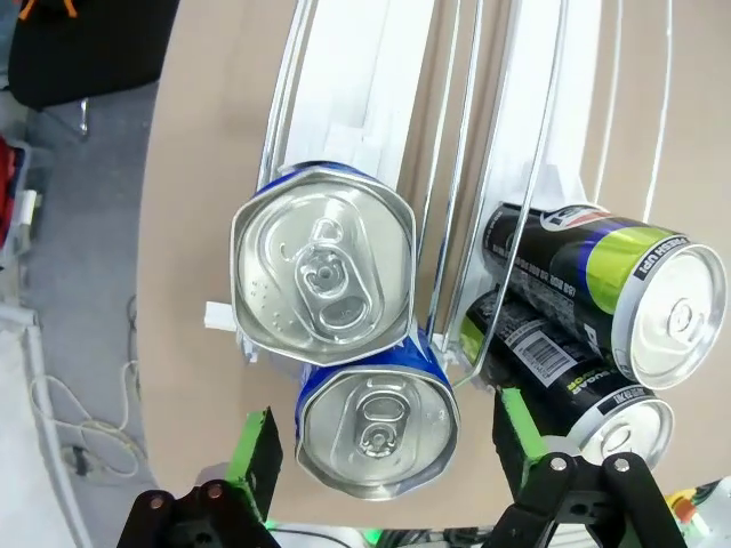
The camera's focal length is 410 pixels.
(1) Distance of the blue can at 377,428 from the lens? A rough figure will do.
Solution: roughly 13 cm
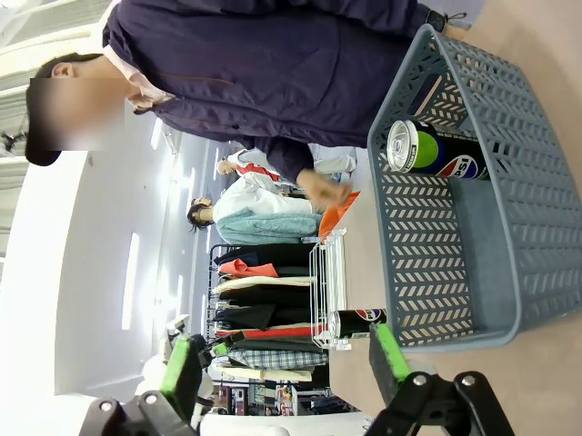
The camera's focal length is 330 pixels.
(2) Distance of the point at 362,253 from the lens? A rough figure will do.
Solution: roughly 90 cm
